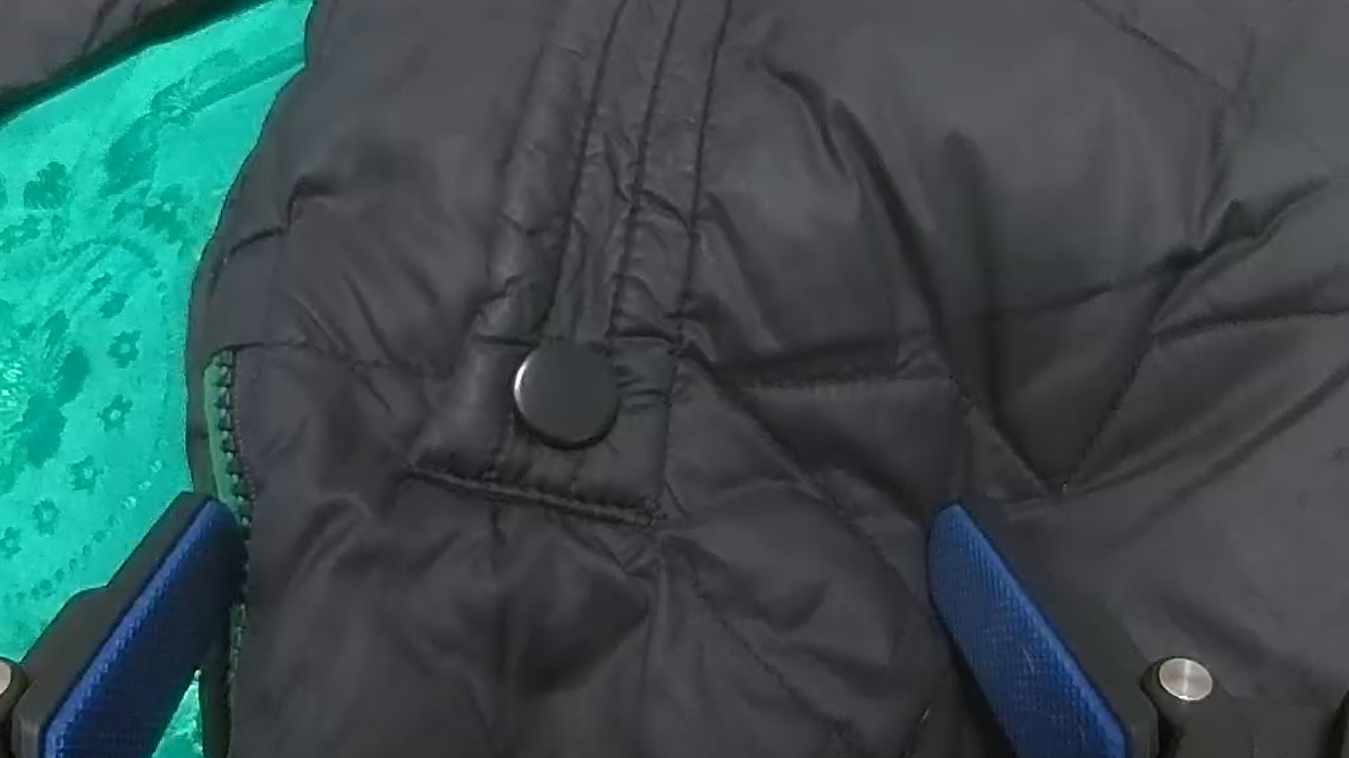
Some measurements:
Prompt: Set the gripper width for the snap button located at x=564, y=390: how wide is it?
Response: 1.5 cm.

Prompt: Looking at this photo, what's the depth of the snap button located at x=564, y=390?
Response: 11.6 cm.

